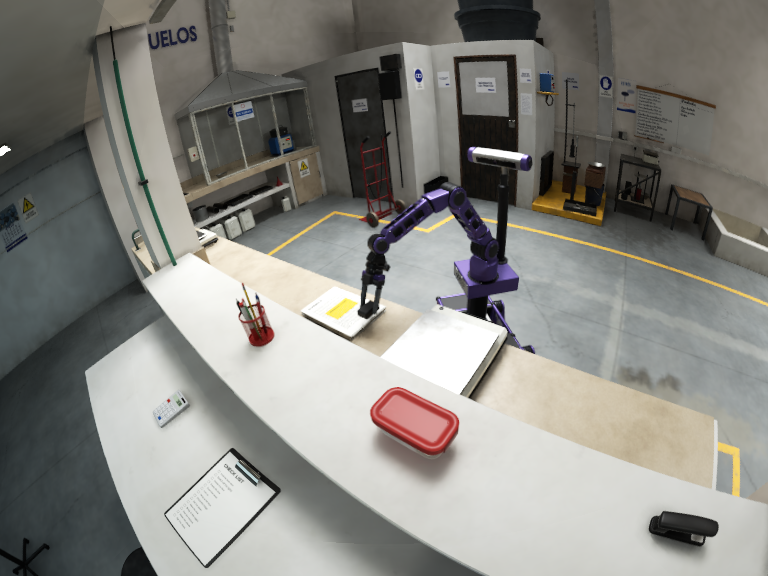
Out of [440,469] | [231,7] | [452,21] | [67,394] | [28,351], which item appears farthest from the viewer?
[452,21]

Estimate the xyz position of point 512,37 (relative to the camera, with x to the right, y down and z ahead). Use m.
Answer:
(1.798, -3.505, 3.369)

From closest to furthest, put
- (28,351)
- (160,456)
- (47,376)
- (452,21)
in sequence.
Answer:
(160,456) < (47,376) < (28,351) < (452,21)

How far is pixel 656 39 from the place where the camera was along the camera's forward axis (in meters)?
2.671

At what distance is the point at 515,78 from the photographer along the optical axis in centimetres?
346.9

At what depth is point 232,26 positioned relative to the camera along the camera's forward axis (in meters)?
3.822

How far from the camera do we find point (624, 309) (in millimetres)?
2401

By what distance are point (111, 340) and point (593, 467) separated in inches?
170.08

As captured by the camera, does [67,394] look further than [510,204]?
No

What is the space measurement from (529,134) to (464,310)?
10.889 feet

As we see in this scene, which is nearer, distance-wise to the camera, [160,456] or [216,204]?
[160,456]

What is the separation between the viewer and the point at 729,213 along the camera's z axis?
3.147 meters

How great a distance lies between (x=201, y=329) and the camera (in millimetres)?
993

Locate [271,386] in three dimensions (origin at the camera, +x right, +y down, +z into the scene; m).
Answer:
(-0.285, 0.249, 0.767)

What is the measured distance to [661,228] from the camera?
11.874 ft

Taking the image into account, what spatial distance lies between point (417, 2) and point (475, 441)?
7.262 m

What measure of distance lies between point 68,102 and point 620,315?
16.265 feet

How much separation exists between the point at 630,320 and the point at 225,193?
19.361ft

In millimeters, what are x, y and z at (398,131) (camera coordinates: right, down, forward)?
(207, -2233, 4287)

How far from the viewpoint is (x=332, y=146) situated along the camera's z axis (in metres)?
5.211

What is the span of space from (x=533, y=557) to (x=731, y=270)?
194.18 inches

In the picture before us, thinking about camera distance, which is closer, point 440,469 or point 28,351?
point 440,469

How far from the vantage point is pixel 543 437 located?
0.563 m
